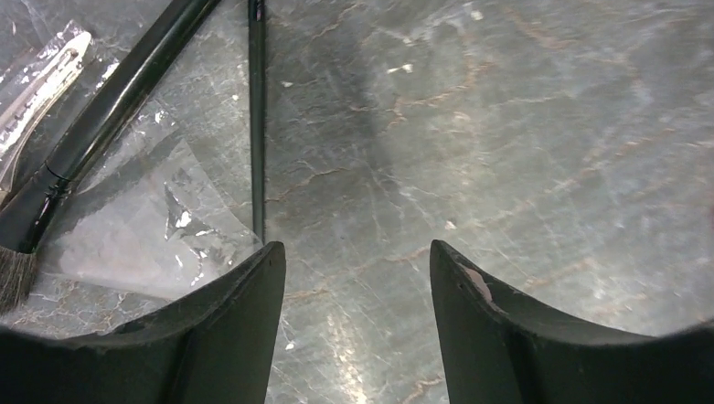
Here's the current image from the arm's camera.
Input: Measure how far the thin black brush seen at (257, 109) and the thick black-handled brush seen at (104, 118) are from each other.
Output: around 5.7 centimetres
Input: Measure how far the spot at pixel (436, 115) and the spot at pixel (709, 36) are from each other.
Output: around 11.2 centimetres
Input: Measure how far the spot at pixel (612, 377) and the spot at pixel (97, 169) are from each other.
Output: around 18.5 centimetres
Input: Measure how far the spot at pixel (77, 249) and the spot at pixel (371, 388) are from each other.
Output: around 16.8 centimetres
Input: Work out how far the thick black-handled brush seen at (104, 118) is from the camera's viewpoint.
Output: around 14.9 centimetres
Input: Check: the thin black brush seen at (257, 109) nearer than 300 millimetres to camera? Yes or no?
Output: yes
